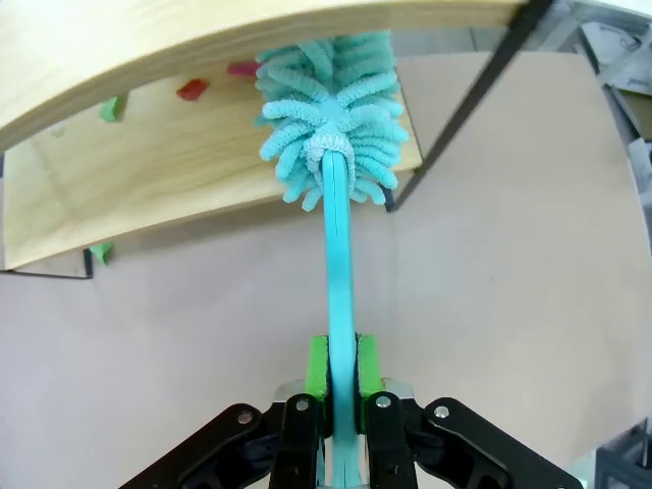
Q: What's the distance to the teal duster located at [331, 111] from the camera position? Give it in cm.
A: about 13.2 centimeters
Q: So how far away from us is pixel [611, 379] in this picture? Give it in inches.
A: about 15.9 inches
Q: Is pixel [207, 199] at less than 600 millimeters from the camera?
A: yes
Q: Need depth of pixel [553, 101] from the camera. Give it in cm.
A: about 44.3 centimeters
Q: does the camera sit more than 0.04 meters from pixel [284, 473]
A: yes
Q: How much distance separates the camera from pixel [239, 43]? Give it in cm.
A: about 9.1 centimeters
